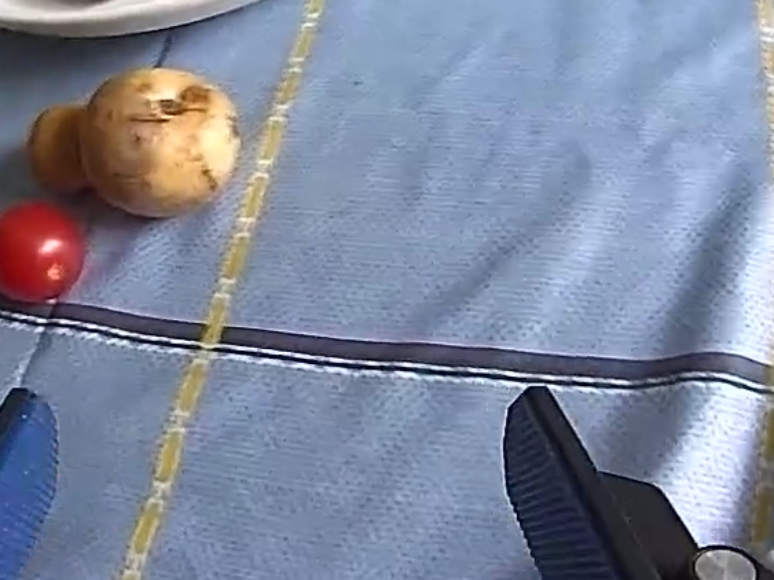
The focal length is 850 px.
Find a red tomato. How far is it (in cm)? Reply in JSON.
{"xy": [39, 250], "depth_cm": 23.5}
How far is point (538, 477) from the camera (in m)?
0.10
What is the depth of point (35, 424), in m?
0.11
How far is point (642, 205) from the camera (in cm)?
22.2
